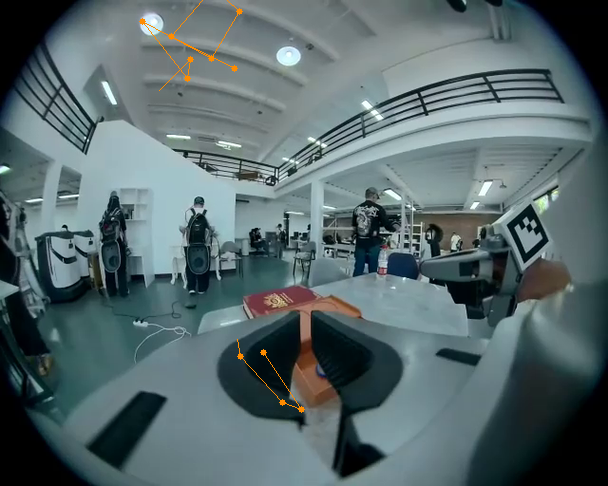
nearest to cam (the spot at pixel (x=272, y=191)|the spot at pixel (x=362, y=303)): The spot at pixel (x=362, y=303)
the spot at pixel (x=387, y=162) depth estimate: 217 cm
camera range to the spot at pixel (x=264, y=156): 634 cm
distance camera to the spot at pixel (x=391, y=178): 308 cm
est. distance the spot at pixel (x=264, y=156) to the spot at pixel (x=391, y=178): 590 cm
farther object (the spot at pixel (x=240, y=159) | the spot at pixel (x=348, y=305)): The spot at pixel (x=240, y=159)
